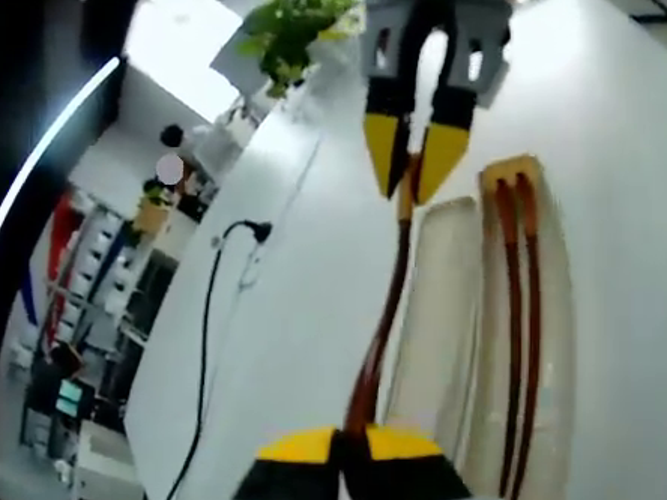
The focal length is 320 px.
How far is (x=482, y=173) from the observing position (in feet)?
0.705

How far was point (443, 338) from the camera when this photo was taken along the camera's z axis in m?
0.193

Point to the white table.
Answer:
(643, 231)

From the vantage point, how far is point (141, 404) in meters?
0.605

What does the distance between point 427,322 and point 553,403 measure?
0.106 meters

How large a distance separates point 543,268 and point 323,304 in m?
0.202

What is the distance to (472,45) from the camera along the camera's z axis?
131 mm

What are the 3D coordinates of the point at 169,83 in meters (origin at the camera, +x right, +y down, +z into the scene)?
(-2.124, -2.207, 3.250)

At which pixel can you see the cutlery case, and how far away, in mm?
(440,337), 196 mm

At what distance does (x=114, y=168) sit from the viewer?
3.965 m

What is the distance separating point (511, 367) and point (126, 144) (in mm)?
5571

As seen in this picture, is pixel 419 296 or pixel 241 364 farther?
pixel 241 364

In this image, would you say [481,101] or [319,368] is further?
[319,368]

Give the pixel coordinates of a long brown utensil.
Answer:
(383, 325)

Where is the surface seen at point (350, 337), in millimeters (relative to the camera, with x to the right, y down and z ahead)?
(14, 72, 254)

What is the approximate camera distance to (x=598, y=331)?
0.122m

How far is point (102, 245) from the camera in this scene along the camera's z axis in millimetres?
3749

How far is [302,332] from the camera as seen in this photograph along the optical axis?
30.3 centimetres

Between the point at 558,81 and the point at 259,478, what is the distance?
1.264 ft

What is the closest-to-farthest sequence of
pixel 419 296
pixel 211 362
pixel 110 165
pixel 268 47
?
pixel 419 296, pixel 211 362, pixel 268 47, pixel 110 165
